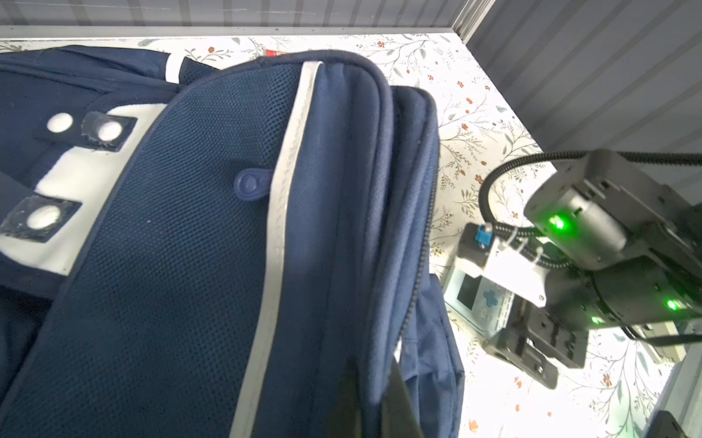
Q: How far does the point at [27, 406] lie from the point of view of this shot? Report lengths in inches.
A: The point at [27, 406] sits about 5 in away.
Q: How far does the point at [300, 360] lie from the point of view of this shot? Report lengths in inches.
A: The point at [300, 360] sits about 4 in away.
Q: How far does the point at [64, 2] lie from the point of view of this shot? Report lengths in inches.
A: The point at [64, 2] sits about 14 in away.
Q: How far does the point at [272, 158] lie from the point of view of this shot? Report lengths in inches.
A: The point at [272, 158] sits about 5 in away.
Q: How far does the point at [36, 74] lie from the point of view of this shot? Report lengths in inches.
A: The point at [36, 74] sits about 9 in away.
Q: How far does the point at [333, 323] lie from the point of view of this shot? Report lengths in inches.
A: The point at [333, 323] sits about 4 in away.
